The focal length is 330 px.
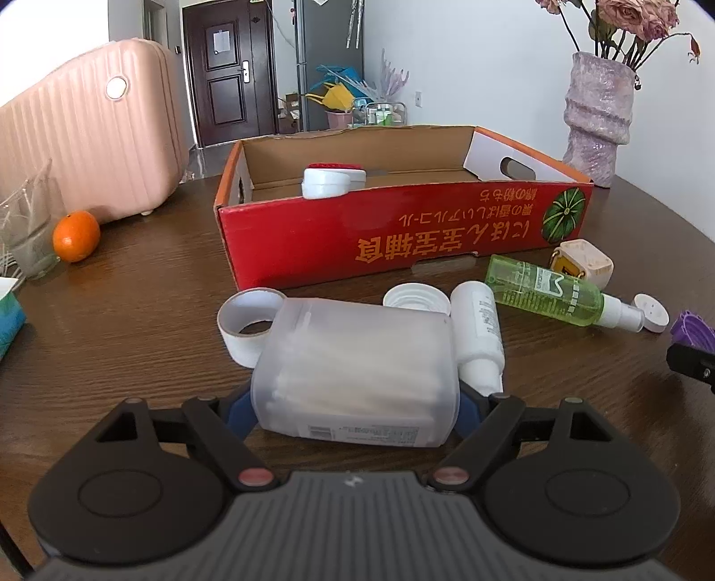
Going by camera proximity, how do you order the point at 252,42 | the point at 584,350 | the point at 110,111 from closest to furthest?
the point at 584,350
the point at 110,111
the point at 252,42

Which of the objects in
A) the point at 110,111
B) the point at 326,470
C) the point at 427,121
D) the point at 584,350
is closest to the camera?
the point at 326,470

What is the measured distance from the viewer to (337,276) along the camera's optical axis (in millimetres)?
239

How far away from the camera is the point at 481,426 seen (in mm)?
80

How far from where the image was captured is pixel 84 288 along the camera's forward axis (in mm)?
248

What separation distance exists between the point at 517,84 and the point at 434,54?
66.6 centimetres

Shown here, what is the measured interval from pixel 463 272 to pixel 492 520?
8.60 inches

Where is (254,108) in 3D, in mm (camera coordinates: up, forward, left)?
(2499, 3763, 1321)

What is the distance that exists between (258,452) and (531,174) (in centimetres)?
37.6

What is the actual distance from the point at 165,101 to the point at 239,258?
28.6 cm

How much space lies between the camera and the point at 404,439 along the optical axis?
117mm

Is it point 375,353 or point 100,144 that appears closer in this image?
point 375,353

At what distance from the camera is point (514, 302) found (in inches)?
8.06

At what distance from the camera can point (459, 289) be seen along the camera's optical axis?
19.4 cm

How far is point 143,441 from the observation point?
0.218ft

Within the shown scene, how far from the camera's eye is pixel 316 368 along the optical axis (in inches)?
4.80

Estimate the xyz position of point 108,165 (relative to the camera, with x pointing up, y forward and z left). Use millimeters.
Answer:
(158, 296, 295)

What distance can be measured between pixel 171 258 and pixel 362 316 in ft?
0.75

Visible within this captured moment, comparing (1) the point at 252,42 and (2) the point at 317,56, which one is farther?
(1) the point at 252,42

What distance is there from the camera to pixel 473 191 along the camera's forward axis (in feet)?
0.71

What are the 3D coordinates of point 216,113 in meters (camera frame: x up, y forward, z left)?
(2.438, 3.668, 1.841)

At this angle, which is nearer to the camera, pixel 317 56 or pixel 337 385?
pixel 337 385

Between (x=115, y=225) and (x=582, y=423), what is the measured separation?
491 millimetres
